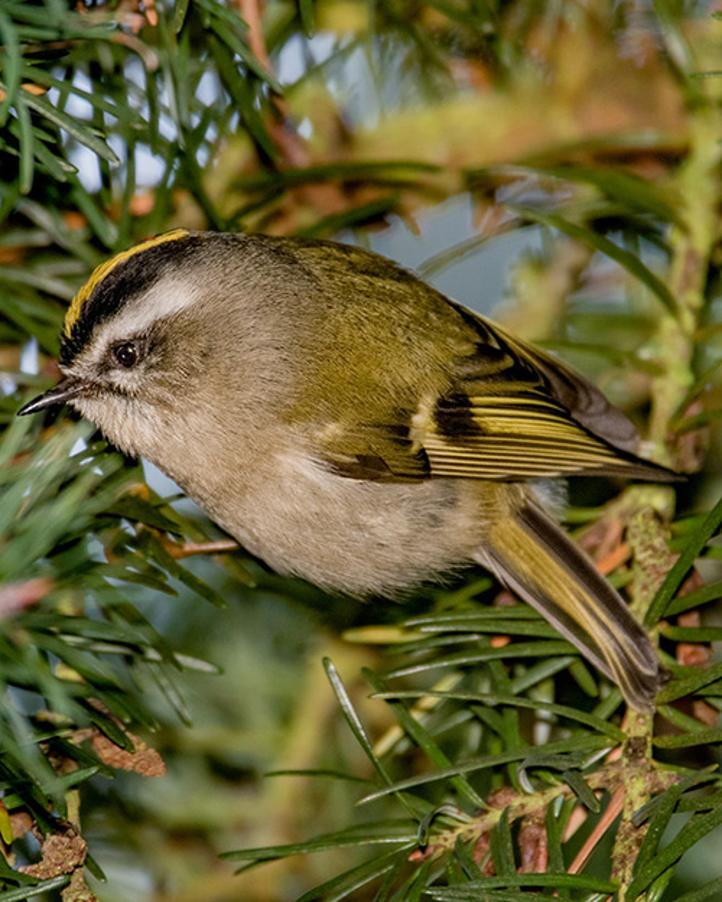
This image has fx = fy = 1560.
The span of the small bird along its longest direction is 9.3 centimeters.
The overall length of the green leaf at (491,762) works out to 2.7 centimeters.
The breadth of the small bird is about 4.4 centimeters.
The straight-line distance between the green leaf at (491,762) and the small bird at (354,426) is 6.1 centimeters.
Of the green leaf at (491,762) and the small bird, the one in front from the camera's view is the green leaf.
